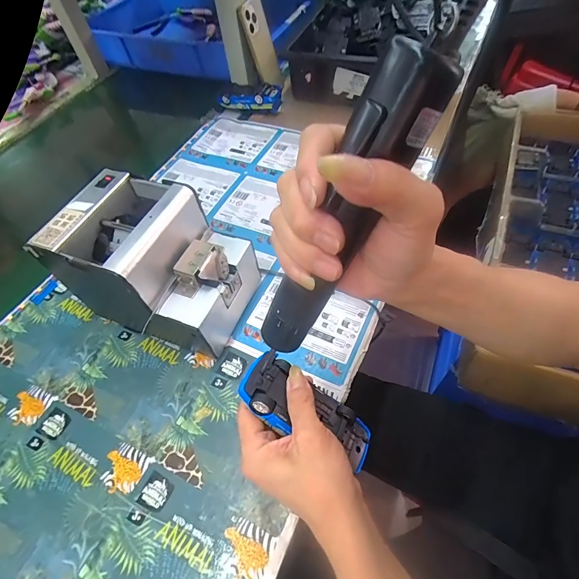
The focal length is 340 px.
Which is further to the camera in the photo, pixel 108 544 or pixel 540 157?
pixel 540 157

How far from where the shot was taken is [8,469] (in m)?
0.357

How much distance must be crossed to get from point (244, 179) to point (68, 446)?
44.8cm

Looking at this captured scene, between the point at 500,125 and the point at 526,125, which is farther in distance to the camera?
the point at 500,125

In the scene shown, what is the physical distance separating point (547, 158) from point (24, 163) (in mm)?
1428

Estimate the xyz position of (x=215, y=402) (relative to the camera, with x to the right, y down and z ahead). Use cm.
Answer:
(-8.2, 12.5, 37.7)

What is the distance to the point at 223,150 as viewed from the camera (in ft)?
2.165

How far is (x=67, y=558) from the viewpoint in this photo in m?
0.310

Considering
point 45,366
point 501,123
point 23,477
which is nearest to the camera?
point 23,477

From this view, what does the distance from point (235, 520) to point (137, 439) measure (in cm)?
13.3

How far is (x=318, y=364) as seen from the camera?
39.3cm

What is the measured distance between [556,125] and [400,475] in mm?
731

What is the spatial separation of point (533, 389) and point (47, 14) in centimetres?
135.4

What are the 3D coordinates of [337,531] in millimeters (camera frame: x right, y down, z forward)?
(35, 174, 247)

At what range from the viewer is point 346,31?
2.325ft

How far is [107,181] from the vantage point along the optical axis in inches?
15.03

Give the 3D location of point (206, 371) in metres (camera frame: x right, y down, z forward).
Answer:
(-0.097, 0.096, 0.399)

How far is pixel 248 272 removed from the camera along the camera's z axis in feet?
1.369

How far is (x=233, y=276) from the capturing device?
1.270 feet

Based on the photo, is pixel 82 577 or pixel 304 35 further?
pixel 304 35

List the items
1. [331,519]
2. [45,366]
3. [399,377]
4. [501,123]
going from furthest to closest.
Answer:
1. [399,377]
2. [501,123]
3. [45,366]
4. [331,519]

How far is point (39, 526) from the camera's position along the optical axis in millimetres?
327

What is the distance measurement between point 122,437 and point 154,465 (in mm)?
51
